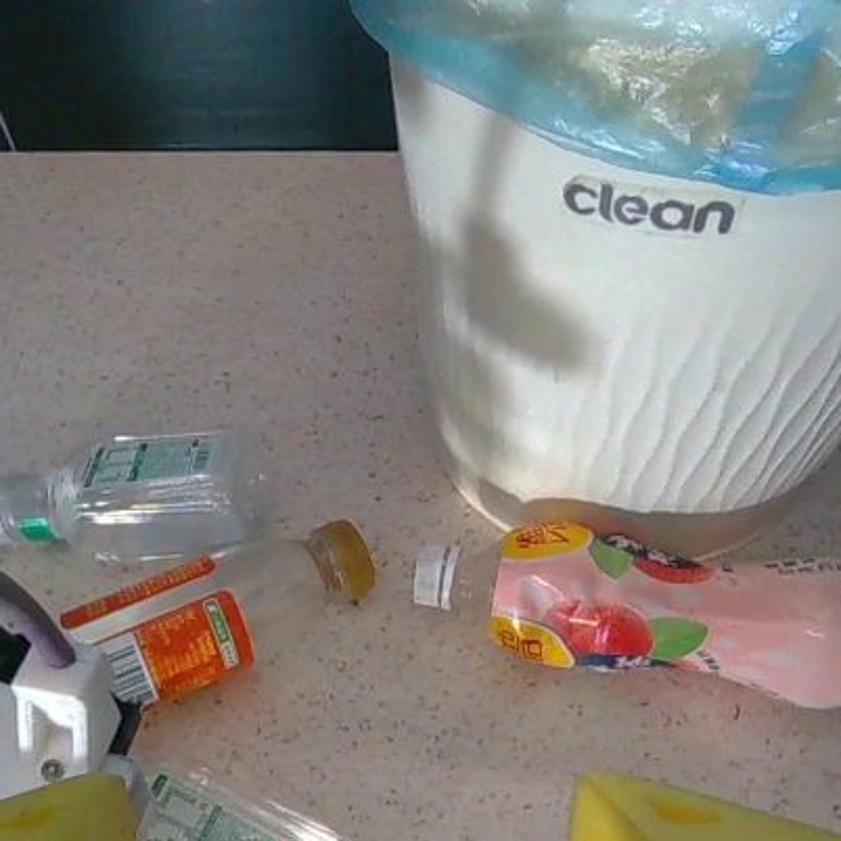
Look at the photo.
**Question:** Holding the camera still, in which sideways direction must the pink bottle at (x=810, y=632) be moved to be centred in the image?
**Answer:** left

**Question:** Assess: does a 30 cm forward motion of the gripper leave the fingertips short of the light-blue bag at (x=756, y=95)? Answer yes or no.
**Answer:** no

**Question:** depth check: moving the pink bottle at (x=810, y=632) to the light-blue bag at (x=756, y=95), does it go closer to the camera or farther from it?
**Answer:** closer

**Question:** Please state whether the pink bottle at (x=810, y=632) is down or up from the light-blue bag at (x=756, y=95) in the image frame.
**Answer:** down

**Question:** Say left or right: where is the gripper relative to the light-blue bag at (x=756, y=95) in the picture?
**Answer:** left

